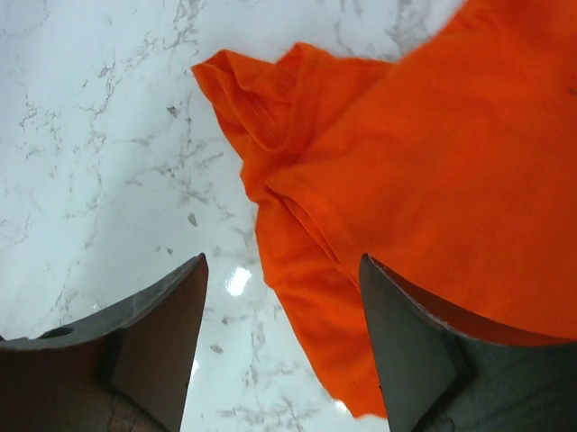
### nearer the camera? the point at (x=508, y=264) or the point at (x=23, y=145)
[A] the point at (x=23, y=145)
[B] the point at (x=508, y=264)
[B] the point at (x=508, y=264)

### Tell me the distance between the camera and the point at (x=65, y=207).
[A] 54.4 cm
[B] 17.4 cm
[C] 30.8 cm
[C] 30.8 cm

### Is the camera more than 8 cm away from the point at (x=536, y=284)?
[A] No
[B] Yes
[B] Yes

### Distance, the point at (x=341, y=161) to the point at (x=536, y=284)?
[A] 13.9 cm
[B] 8.4 cm
[C] 22.8 cm
[A] 13.9 cm

### Tell me how far into the scene the point at (x=382, y=76) sits, measured from the camera.
[A] 11.9 cm
[B] 22.3 cm
[B] 22.3 cm

